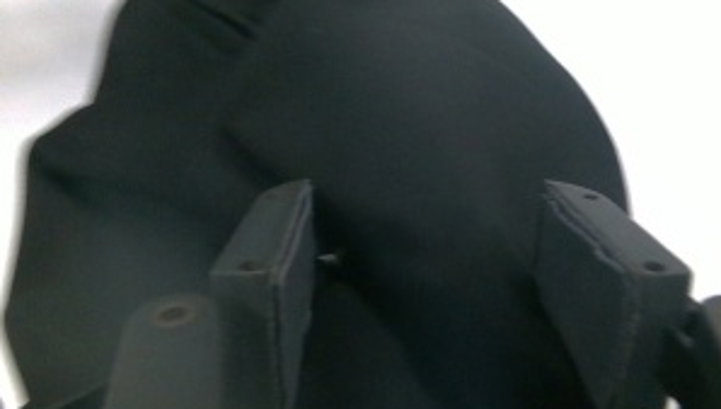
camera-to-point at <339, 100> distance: 0.17 m
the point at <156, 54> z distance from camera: 0.19 m
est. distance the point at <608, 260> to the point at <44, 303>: 0.13 m
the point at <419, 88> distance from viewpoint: 0.18 m
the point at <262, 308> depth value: 0.07 m
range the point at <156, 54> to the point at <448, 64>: 0.11 m
